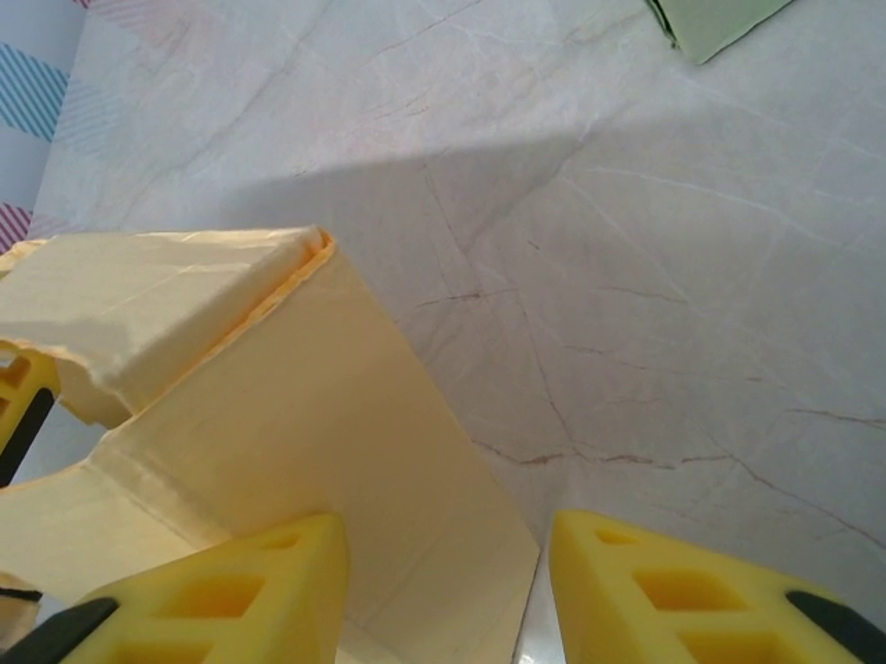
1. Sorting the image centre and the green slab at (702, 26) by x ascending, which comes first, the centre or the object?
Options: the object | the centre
the centre
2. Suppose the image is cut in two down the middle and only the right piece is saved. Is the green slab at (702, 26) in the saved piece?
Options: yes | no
yes
